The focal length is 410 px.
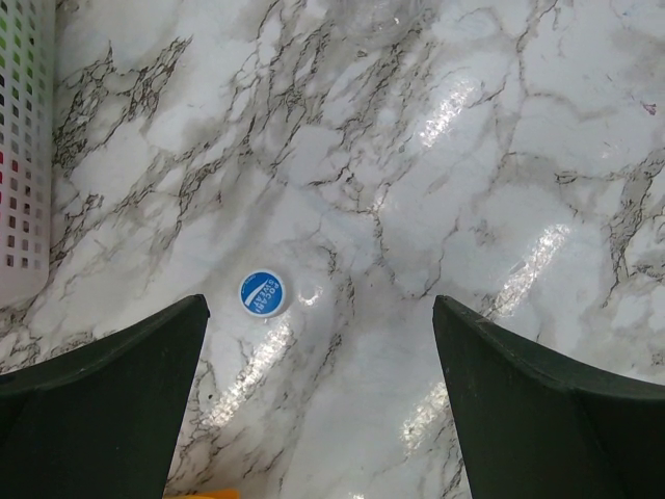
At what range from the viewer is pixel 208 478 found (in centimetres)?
24.4

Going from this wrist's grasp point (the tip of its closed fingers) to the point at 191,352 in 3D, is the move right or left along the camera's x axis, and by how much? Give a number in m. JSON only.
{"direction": "left", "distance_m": 0.042}

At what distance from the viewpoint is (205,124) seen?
0.882 ft

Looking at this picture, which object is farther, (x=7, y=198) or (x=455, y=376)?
(x=7, y=198)

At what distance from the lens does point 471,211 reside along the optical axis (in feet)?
0.822

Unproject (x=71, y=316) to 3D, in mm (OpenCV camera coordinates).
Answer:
(-171, 40, 260)

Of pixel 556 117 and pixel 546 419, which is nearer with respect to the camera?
pixel 546 419

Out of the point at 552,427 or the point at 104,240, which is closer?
the point at 552,427

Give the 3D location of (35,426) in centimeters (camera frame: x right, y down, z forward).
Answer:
(-4.9, 2.8, 6.6)

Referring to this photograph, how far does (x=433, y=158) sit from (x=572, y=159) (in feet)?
0.278

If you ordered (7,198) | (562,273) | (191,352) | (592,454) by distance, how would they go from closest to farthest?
(592,454)
(191,352)
(7,198)
(562,273)

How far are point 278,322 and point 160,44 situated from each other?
0.680ft

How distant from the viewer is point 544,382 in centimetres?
7.4

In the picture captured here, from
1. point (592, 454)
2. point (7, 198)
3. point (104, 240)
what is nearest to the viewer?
point (592, 454)

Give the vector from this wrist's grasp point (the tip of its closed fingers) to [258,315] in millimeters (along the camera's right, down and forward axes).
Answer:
(-39, 17, 89)

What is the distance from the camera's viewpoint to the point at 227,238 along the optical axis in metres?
0.259

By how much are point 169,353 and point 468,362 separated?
8.5 centimetres

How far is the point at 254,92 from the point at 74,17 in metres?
0.145

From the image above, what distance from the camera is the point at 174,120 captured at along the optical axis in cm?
27.1

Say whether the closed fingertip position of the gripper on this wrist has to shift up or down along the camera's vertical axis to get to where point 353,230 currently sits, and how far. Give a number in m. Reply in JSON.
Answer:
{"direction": "up", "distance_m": 0.034}

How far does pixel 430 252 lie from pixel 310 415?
0.123 metres

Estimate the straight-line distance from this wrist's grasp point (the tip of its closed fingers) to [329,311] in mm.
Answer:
102

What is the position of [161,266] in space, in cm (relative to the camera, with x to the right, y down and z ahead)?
(-11.1, 0.8, 26.0)

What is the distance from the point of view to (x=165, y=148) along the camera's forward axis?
0.269 m

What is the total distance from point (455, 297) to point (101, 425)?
202mm

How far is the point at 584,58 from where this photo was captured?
0.256 metres

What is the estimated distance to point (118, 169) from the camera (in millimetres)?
269
